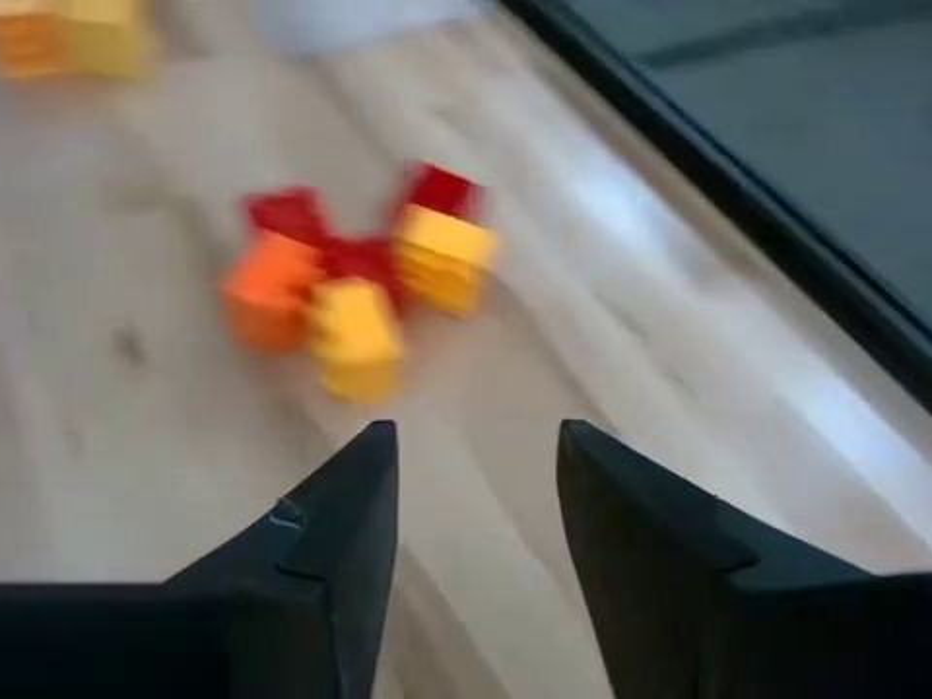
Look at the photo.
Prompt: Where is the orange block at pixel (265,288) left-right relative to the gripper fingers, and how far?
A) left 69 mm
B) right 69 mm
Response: A)

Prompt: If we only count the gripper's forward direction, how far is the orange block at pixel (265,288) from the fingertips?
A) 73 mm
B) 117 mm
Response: B)

